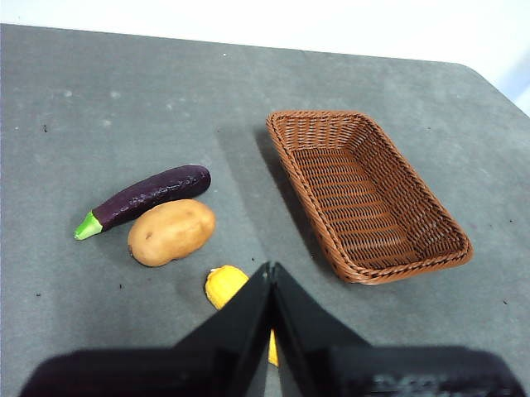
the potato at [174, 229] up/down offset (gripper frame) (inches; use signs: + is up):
-3.6
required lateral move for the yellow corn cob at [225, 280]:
left
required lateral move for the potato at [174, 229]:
left
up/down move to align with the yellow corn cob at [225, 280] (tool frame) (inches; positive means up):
-5.3
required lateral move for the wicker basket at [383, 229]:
right
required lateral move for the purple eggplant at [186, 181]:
left
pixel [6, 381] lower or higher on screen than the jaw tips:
lower
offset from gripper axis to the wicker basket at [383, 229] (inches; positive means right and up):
6.2, -6.0
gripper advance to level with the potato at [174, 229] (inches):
9.2
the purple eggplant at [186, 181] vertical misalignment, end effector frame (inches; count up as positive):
-2.7
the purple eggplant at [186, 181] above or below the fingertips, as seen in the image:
above
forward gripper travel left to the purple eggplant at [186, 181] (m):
0.322
